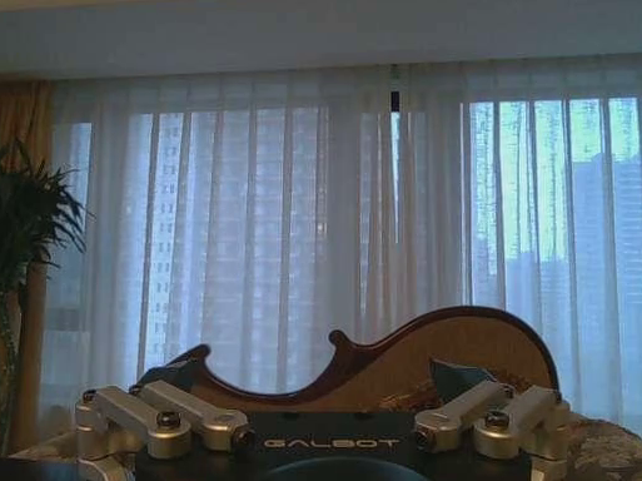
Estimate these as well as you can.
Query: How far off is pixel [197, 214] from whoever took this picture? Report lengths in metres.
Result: 2.658m.
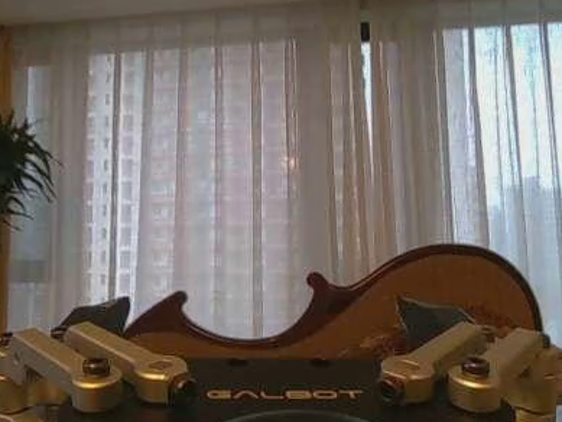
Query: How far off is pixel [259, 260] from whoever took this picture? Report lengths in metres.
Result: 2.851m.
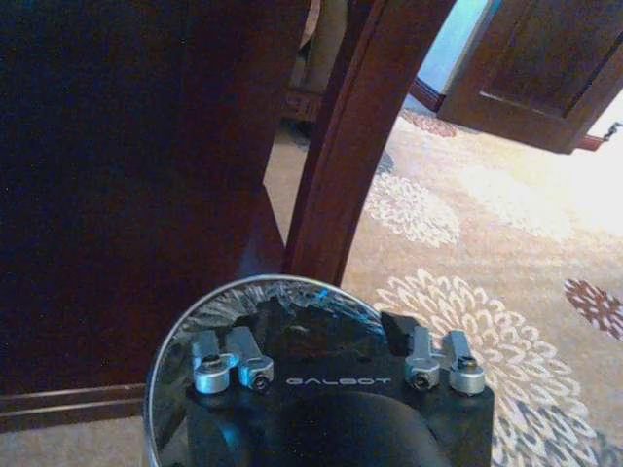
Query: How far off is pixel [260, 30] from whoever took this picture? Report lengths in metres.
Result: 0.612m.
